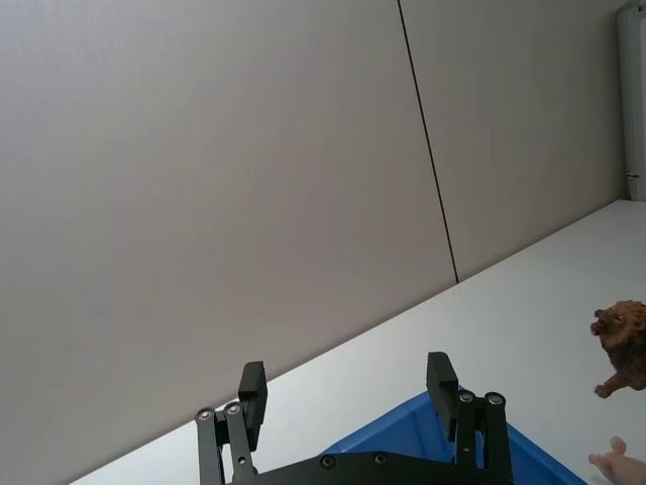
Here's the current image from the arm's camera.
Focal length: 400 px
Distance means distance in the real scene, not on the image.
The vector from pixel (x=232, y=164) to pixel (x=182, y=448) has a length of 35.3 cm.
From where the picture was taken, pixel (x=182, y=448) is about 48.2 cm away.
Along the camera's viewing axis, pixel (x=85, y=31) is 41.2 cm out.
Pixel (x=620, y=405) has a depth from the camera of 37.1 cm.
